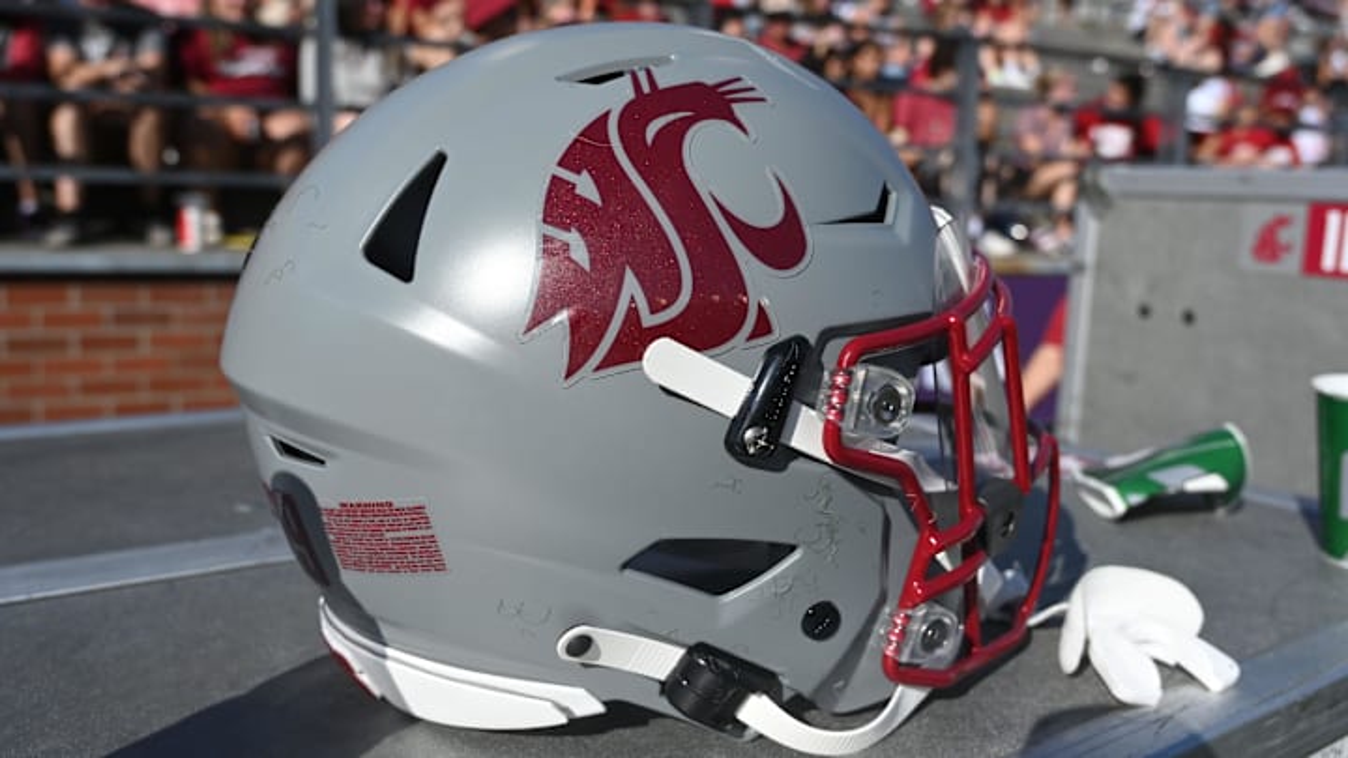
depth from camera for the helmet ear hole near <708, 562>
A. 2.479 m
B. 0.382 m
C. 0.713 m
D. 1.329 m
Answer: C
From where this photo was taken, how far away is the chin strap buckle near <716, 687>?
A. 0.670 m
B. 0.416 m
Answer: A
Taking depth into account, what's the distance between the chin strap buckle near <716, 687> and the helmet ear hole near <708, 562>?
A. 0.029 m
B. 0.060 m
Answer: B
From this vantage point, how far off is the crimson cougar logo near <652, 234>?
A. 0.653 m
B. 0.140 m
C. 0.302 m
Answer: A
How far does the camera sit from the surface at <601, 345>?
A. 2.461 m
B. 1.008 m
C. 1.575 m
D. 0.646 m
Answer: D
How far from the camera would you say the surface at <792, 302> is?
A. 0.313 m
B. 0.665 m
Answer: B
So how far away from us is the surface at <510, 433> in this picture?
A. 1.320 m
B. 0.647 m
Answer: B
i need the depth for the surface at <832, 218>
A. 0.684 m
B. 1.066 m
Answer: A
